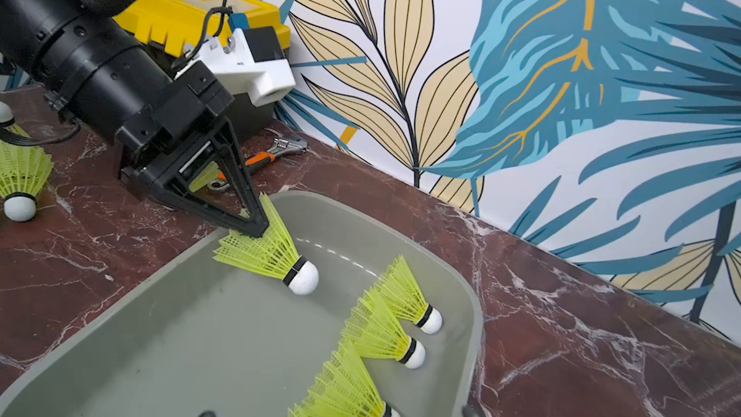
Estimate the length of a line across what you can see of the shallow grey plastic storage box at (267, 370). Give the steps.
True size ≈ 31.7 cm
Edges: (29, 370), (472, 370)
Size in the image = 472 − 29 = 443 px
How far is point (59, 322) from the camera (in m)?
0.32
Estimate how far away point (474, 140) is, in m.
0.56
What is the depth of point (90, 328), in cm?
26.1
